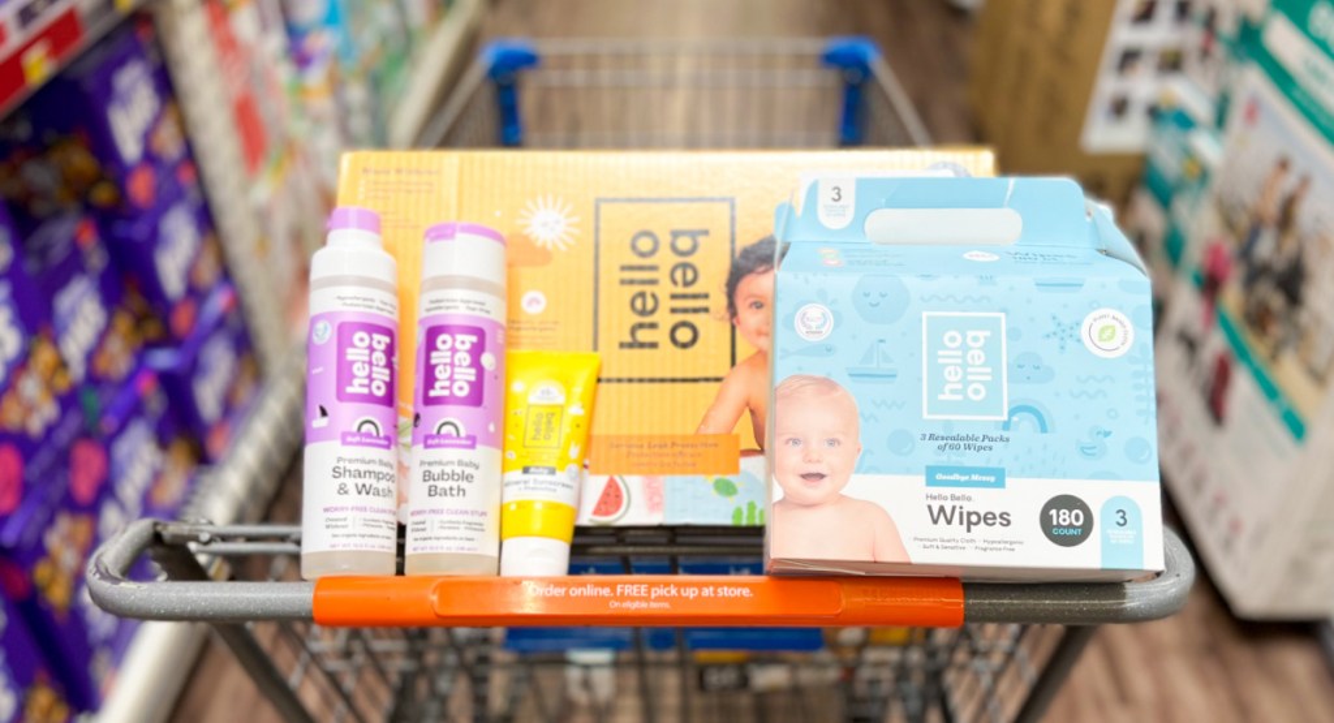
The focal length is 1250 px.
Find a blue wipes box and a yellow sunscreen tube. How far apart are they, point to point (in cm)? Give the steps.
Blue wipes box: at (960, 386), depth ~ 62.5 cm
Yellow sunscreen tube: at (543, 457), depth ~ 70.9 cm
Difference across the image ~ 22.2 cm
Depth difference = 70.9 - 62.5 = 8.4 cm
Total distance = sqrt(difference across the image**2 + depth difference**2) = sqrt(22.2**2 + 8.4**2) = 23.7 cm
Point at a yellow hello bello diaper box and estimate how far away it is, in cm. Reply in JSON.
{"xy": [631, 298], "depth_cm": 77.3}
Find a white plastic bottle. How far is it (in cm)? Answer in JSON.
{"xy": [349, 401], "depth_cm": 67.8}
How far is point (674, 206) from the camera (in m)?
0.79
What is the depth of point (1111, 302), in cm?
62.2
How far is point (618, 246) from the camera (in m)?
0.78
